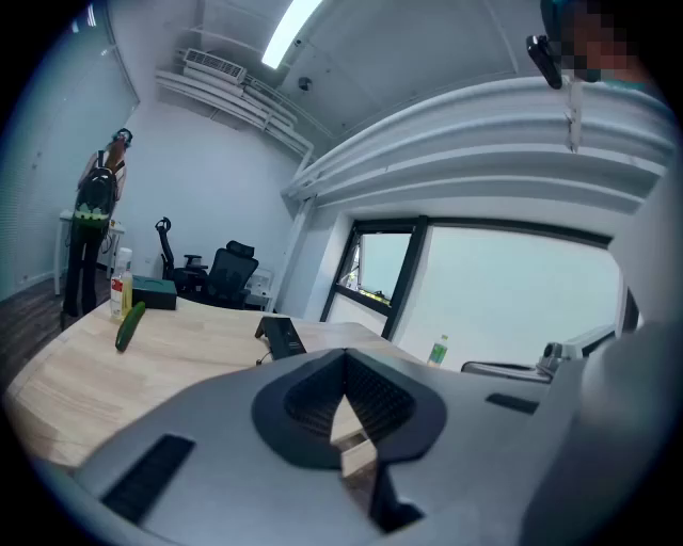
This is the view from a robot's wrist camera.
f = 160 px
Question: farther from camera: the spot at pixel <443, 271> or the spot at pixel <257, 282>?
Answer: spot at pixel <257, 282>

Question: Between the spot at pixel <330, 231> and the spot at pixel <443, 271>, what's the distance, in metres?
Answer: 1.26

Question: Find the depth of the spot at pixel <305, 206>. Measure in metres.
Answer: 2.14

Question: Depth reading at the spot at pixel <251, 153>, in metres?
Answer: 1.90

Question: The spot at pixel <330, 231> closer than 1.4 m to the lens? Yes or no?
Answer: No

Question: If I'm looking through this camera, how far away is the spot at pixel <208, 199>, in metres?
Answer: 1.71

